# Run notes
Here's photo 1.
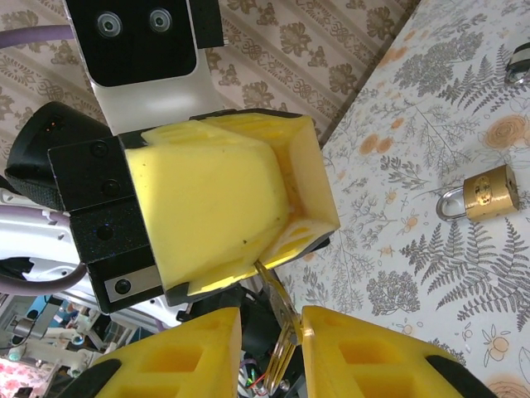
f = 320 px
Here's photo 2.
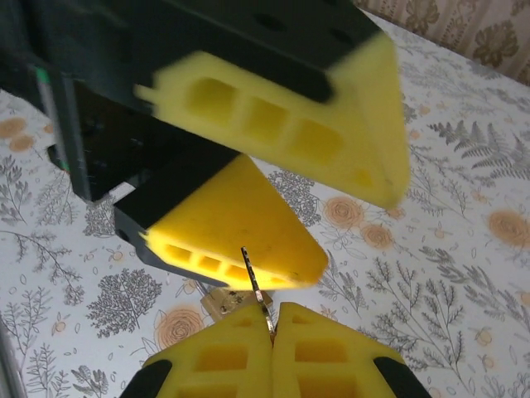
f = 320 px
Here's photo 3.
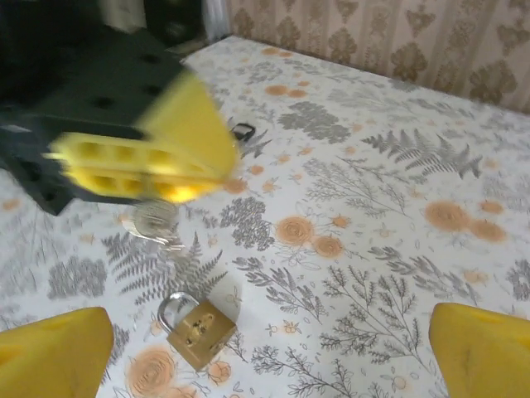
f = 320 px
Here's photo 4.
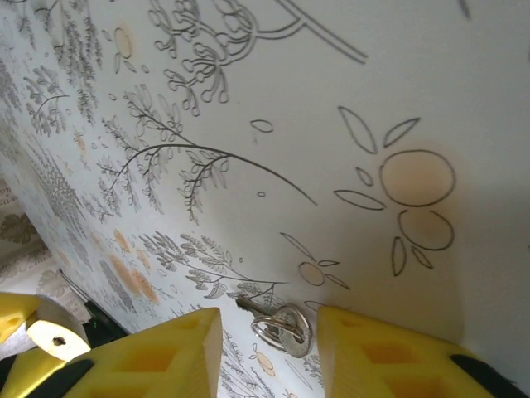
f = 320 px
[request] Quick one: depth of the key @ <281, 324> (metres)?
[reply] About 0.112 m
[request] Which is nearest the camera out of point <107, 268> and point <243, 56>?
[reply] Point <243, 56>
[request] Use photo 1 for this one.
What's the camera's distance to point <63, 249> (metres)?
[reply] About 0.287 m
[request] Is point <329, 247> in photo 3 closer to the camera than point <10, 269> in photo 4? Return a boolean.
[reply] True
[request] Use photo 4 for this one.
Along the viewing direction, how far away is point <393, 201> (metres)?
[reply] About 0.061 m
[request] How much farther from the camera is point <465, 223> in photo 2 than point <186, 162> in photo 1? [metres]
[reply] 0.271 m
